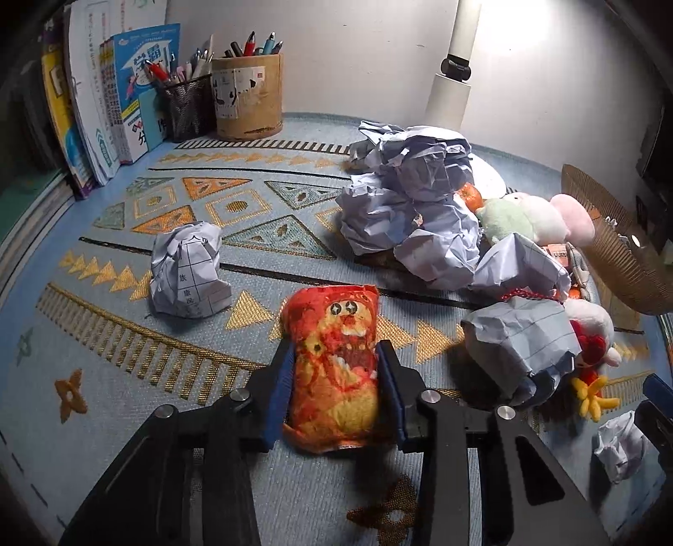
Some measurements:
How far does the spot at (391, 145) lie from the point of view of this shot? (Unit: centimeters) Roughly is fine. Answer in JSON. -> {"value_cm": 13}
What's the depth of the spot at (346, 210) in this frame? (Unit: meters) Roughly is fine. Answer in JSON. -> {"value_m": 0.15}
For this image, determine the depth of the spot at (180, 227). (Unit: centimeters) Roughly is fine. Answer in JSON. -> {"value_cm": 13}
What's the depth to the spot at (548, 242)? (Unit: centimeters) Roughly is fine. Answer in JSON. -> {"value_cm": 15}
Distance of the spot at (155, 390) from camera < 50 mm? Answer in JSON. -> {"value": false}
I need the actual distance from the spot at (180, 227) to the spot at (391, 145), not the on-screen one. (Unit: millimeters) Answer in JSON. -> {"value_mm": 133}
